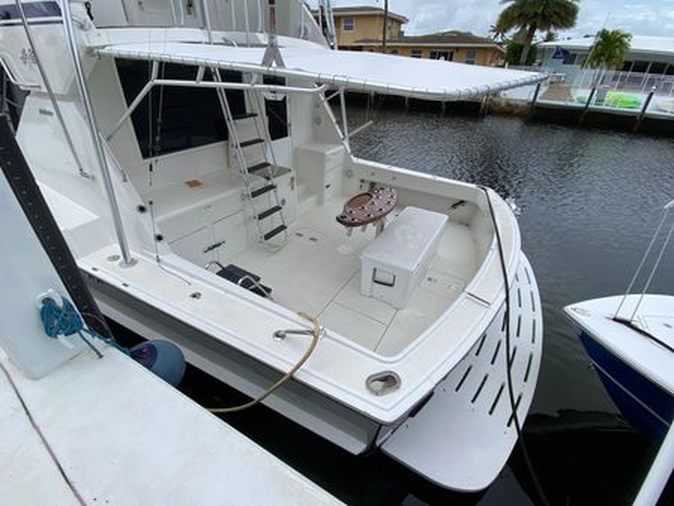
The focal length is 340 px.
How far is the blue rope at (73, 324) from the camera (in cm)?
115.0
